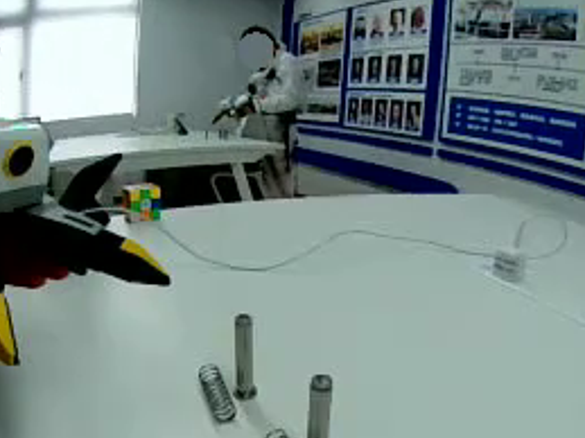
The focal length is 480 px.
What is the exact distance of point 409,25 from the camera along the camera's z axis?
3181mm

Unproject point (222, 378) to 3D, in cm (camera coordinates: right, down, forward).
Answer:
(-5.0, 10.8, 31.4)

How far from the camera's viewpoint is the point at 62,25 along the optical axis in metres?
3.89

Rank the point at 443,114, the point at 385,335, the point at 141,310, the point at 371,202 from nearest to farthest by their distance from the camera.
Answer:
1. the point at 385,335
2. the point at 141,310
3. the point at 371,202
4. the point at 443,114

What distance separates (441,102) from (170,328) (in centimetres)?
293.4

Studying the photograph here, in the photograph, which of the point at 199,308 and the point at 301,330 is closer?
the point at 301,330

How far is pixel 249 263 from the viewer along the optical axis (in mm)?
579

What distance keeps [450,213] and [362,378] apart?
68.9 cm

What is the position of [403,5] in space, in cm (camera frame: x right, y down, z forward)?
(76.3, -161.7, 322.5)

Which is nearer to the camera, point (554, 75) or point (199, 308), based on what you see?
point (199, 308)

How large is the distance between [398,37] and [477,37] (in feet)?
2.53

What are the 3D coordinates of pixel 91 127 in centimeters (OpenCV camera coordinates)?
(-191.6, -95.5, 427.9)

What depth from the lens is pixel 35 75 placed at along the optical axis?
391.0 centimetres

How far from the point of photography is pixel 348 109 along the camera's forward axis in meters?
3.96

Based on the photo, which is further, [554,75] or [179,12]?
[179,12]

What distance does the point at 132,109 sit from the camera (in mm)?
4408

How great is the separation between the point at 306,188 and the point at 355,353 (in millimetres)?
4353

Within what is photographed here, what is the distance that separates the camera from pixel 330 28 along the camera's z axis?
4077mm

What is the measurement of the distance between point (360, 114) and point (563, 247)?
3.19 meters

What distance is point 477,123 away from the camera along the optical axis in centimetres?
272.7

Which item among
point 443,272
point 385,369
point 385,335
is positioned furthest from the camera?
point 443,272

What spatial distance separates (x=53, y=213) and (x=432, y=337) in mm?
330

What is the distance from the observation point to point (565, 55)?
6.901ft
